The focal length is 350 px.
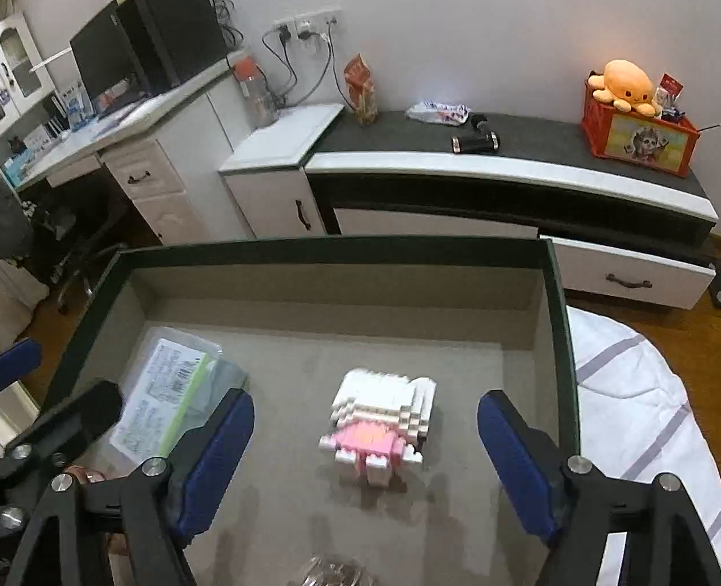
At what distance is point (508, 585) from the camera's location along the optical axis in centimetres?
10.4

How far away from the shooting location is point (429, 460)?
5.94 inches

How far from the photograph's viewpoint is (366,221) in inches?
40.91

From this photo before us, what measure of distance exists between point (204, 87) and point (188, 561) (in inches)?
45.64

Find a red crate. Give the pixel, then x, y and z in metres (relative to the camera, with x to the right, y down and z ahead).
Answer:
(640, 137), at (0.743, -0.422, 0.653)

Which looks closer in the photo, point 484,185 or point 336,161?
point 484,185

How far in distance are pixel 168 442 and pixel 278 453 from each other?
0.06 metres

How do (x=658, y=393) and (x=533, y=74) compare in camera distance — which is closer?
(x=658, y=393)

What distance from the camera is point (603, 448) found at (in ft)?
0.43

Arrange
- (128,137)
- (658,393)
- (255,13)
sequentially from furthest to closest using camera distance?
(255,13)
(128,137)
(658,393)

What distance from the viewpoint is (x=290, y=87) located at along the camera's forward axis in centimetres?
111.6

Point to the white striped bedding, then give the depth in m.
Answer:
(651,427), 0.127 m

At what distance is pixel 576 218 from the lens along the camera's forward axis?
0.78m

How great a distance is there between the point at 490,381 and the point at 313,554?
0.401ft

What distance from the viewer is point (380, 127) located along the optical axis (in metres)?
1.01

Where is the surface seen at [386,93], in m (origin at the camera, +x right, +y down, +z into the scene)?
(0.083, -0.668, 1.051)

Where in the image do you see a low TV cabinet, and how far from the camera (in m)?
[514,168], 0.775 m

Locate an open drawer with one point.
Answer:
(628, 277)

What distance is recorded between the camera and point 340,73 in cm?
102.9

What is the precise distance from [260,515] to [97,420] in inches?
3.78

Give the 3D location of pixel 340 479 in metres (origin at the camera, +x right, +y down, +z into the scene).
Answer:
(-0.010, 0.089, 0.153)
